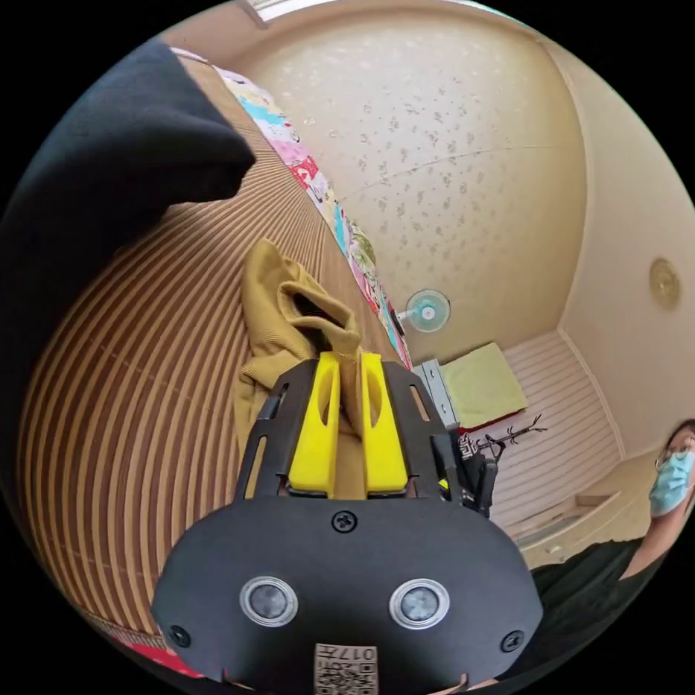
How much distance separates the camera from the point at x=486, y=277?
248.0cm
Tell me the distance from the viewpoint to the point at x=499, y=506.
224.7cm
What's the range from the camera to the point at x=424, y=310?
237.5cm
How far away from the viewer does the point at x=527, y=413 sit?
277.1cm
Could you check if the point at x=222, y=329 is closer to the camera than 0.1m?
no
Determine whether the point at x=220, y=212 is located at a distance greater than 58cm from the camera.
no
